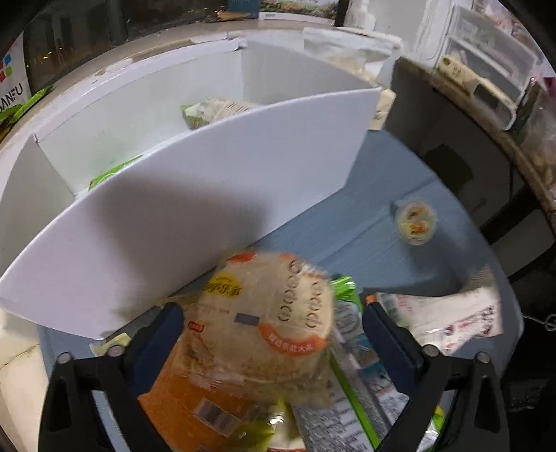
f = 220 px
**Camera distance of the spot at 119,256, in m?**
About 0.084 meters from the camera.

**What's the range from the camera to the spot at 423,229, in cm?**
That's 18.2 centimeters.

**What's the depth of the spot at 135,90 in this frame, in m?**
Estimated at 0.171 meters.

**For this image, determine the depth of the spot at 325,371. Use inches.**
Estimated at 3.7 inches.

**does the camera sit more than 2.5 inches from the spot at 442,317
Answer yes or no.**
Yes.

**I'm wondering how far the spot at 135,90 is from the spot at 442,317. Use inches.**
13.9 inches

